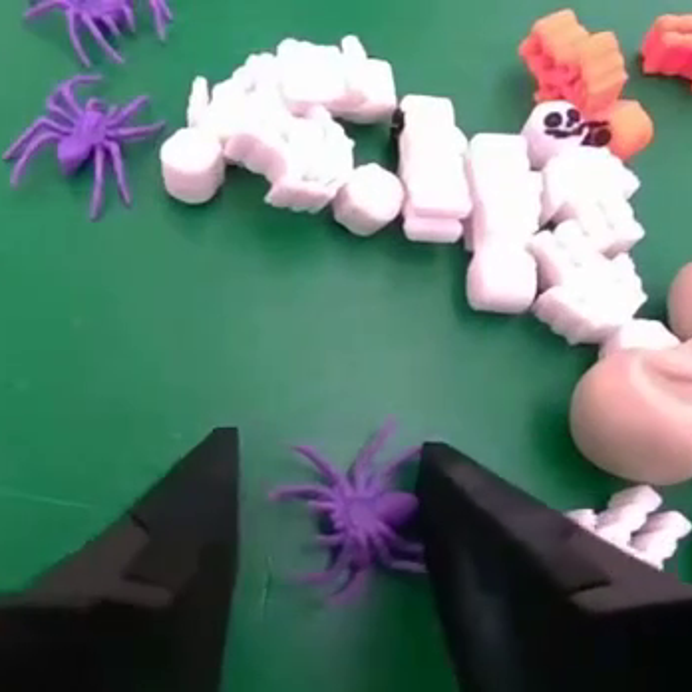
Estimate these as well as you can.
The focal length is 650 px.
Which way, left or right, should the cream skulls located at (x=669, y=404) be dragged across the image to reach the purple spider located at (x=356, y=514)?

Left

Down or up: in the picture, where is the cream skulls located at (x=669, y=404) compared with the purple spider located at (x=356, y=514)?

Up

